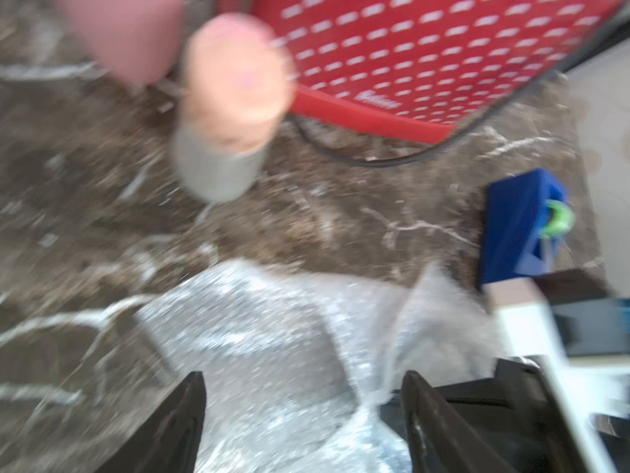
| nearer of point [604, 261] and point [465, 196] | Point [465, 196] |
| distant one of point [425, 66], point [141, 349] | Point [425, 66] |
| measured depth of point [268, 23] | 17 cm |
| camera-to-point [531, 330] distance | 13 cm |
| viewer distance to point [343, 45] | 18 cm |
